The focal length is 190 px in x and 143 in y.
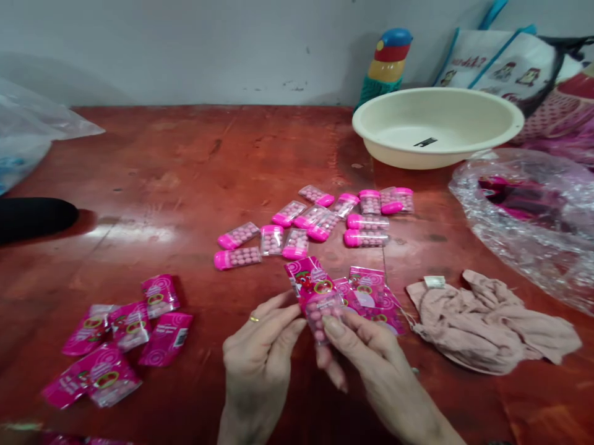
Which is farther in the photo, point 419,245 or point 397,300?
point 419,245

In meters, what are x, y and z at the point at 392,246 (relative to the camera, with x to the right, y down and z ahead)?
(0.164, 0.055, 0.325)

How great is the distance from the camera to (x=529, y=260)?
290 millimetres

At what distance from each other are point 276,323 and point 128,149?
678mm

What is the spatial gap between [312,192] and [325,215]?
7.5cm

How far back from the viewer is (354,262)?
1.026ft

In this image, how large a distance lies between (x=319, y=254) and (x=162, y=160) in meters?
0.488

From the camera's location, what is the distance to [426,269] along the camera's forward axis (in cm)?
29.9

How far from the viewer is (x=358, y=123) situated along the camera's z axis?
15.22 inches

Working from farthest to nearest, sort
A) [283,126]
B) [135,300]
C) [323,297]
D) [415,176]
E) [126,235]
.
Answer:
[283,126]
[415,176]
[126,235]
[135,300]
[323,297]

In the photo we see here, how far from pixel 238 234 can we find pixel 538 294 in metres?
0.471

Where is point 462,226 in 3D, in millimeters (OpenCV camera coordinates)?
(301, 10, 340)

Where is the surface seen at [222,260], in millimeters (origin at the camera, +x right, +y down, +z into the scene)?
(-115, 79, 309)

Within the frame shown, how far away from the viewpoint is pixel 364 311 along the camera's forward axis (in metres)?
0.270

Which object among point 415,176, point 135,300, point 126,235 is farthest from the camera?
point 415,176

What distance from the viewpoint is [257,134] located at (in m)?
0.532

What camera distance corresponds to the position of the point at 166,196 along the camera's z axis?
0.422m

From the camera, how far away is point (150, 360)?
0.244m

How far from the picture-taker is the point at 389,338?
161mm

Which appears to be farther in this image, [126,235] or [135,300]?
[126,235]

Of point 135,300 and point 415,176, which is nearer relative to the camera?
point 135,300

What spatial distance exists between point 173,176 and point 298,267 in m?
0.431

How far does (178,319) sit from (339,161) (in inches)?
19.04
